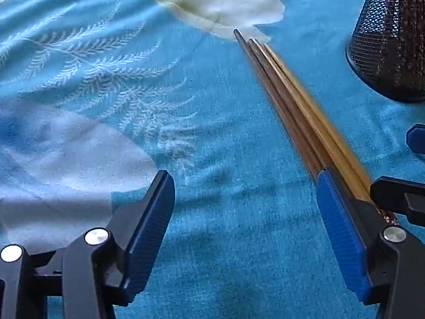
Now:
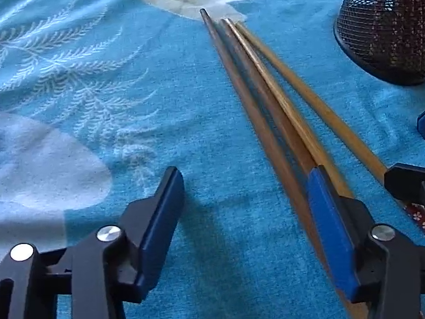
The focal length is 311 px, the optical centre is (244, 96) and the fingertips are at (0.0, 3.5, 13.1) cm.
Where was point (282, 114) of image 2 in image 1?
[303, 121]
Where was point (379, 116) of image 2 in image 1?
[384, 127]
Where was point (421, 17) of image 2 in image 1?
[422, 43]
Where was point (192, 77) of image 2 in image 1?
[225, 87]
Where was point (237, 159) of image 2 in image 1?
[265, 156]
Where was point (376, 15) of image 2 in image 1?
[383, 40]
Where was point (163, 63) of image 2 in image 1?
[200, 74]
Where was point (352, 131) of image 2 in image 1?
[361, 138]
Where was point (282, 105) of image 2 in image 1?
[303, 115]
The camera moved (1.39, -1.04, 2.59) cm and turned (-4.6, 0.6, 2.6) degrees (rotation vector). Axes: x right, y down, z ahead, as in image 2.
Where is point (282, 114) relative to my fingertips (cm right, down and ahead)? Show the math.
Match in image 1: (303, 121)
Lens distortion: small
Without the rotation = (303, 121) rotated by (4.6, -0.6, -2.6) degrees = (300, 93)
Disparity in y = 93 − 114 = -21 px
Pixels from centre = 93 − 96 = -3 px
Depth = (focal length × move down − pixels from centre × move ahead) / disparity = (311 × (-1.04) − (-3) × 2.59) / (-21) = (-323.44 − (-7.77)) / (-21) = -315.67 / (-21) = 15.0 cm
Right of the camera = (x − centre x) × depth / focal length = (282 − 244) × 15.0 / 311 = 1.8 cm
Down from the camera = (y − centre y) × depth / focal length = (114 − 96) × 15.0 / 311 = 0.9 cm
Offset = (right, down, depth) − fingertips = (1.8, 0.9, 15.0) − (0.0, 3.5, 13.1) = (1.8, -2.6, 1.9) cm
Would closing now pinch that exact spot? no
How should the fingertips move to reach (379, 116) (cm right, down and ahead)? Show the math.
Match in image 1: (384, 127)
Lens distortion: noticeable, but triangulation still works here
Without the rotation = (384, 127) rotated by (4.6, -0.6, -2.6) degrees = (380, 96)
Disparity in y = 96 − 116 = -20 px
Pixels from centre = 96 − 96 = 0 px
Depth = (focal length × move down − pixels from centre × move ahead) / disparity = (311 × (-1.04) − 0 × 2.59) / (-20) = (-323.44 − 0) / (-20) = -323.44 / (-20) = 16.2 cm
Right of the camera ≈ 7.5 cm
Down from the camera ≈ 1.1 cm
Offset = (right, down, depth) − fingertips = (7.5, 1.1, 16.2) − (0.0, 3.5, 13.1) = (7.5, -2.4, 3.1) cm
Would closing now pinch that exact spot? no
